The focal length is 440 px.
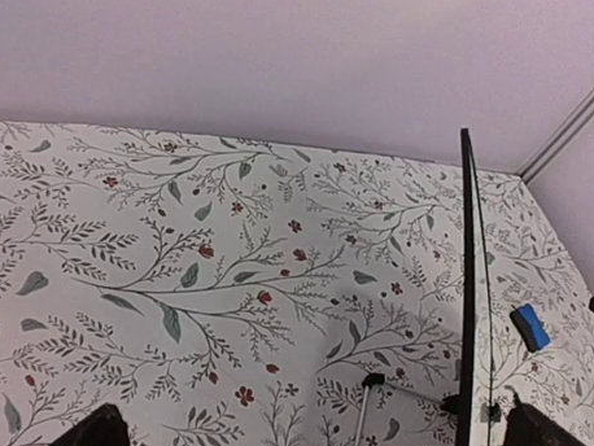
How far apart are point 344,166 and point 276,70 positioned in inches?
6.98

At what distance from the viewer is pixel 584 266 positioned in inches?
30.58

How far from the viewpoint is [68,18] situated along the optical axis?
1.211 feet

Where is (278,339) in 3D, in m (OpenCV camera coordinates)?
(-0.018, 0.110, 0.411)

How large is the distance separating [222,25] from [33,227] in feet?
0.924

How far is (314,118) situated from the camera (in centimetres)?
59.2

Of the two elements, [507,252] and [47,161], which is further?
[507,252]

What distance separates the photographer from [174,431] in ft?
1.046

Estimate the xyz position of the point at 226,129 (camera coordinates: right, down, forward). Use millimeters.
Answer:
(-92, -121, 560)

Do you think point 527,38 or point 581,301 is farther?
point 581,301

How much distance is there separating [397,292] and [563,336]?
329 mm

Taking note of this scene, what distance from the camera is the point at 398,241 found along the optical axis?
0.571 meters

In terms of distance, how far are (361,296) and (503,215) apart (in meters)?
0.402

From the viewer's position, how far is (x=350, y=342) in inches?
17.39

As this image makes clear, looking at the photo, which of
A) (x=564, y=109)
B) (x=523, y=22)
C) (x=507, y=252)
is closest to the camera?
(x=523, y=22)

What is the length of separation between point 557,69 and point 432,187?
31.7 cm

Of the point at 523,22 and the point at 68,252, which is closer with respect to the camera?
the point at 68,252

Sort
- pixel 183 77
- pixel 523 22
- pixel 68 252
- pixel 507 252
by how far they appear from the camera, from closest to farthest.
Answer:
1. pixel 68 252
2. pixel 183 77
3. pixel 523 22
4. pixel 507 252

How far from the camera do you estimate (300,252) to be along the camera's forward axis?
48.9 centimetres

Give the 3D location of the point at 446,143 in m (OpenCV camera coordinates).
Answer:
(0.259, -0.138, 0.728)

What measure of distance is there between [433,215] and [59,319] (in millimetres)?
518

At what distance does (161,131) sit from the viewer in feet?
1.739

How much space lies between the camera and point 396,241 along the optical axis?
56.8 cm
